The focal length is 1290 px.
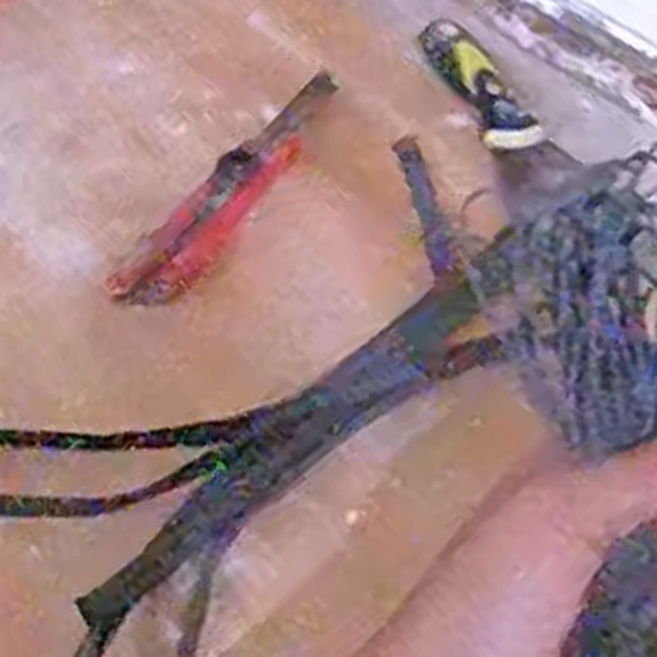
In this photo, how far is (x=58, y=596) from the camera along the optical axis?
0.463m

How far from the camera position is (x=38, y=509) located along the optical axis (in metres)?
0.483

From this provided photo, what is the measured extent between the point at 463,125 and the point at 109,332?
226 mm

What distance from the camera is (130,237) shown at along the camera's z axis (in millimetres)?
593

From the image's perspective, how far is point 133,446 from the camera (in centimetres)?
50.1

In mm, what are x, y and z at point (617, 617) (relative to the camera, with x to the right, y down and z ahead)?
(72, 71, 348)

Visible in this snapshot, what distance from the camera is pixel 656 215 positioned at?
0.379 meters

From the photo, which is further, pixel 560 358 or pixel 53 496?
pixel 53 496

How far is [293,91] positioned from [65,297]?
190 millimetres

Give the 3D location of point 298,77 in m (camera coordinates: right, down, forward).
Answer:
(-0.016, -0.136, 0.692)

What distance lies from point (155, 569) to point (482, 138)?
296 mm

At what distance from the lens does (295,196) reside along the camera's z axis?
0.614 metres

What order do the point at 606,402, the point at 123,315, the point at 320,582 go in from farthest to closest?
1. the point at 123,315
2. the point at 320,582
3. the point at 606,402

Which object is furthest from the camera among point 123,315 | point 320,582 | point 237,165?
point 237,165

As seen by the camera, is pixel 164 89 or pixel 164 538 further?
pixel 164 89

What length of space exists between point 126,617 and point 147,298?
15.6cm

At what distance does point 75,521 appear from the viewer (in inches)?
18.89

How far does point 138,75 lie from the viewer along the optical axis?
2.274 feet

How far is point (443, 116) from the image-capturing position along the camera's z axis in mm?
668

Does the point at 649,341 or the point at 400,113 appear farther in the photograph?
the point at 400,113

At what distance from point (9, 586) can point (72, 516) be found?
3.3 centimetres

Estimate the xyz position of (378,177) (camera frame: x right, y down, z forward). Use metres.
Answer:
(0.024, -0.074, 0.636)

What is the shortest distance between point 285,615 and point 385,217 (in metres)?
0.218
